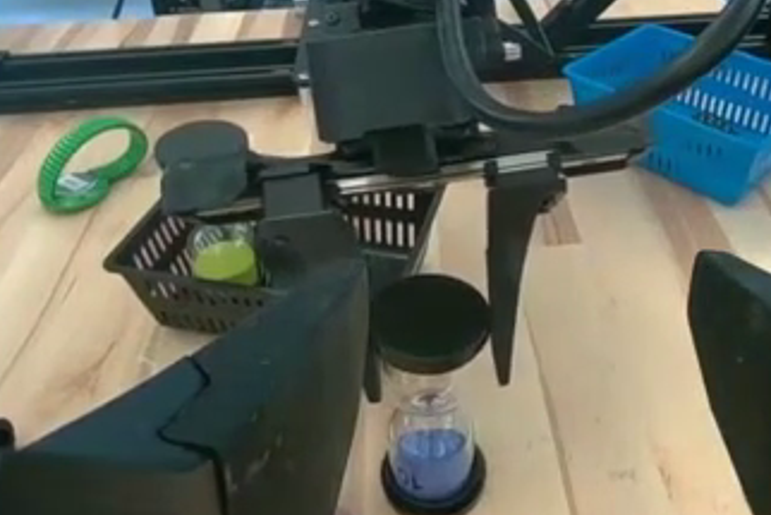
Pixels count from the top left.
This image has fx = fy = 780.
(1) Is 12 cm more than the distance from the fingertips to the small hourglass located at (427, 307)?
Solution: nope
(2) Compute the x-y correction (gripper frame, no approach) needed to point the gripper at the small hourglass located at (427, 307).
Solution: 2.6 cm left, then 10.1 cm down
